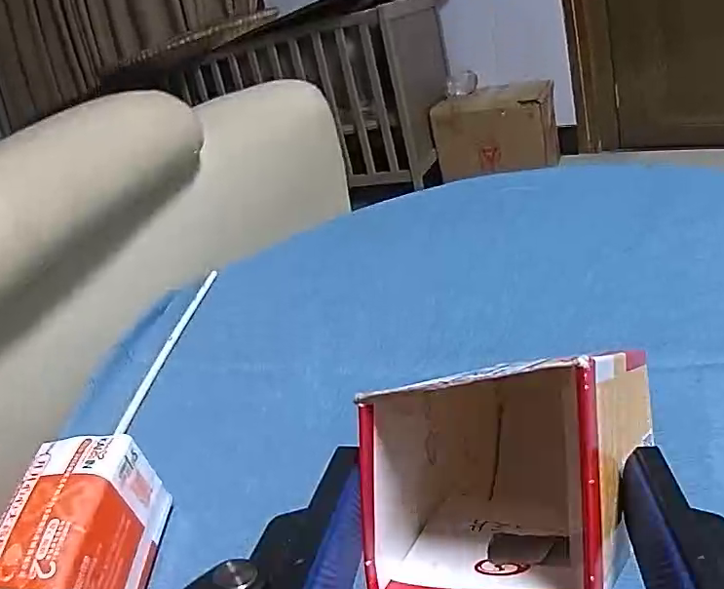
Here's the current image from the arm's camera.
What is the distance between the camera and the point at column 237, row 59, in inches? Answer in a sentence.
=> The point at column 237, row 59 has a depth from the camera of 87.3 inches.
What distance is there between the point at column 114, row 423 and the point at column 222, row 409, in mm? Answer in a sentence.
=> The 3D distance between the point at column 114, row 423 and the point at column 222, row 409 comes to 114 millimeters.
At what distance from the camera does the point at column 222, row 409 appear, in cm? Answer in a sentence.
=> In camera coordinates, the point at column 222, row 409 has a depth of 48.2 centimeters.
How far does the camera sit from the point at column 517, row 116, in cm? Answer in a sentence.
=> Seen from the camera, the point at column 517, row 116 lies at a depth of 216.1 centimeters.
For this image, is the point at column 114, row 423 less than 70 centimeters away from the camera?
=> Yes
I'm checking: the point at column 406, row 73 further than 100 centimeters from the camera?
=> Yes
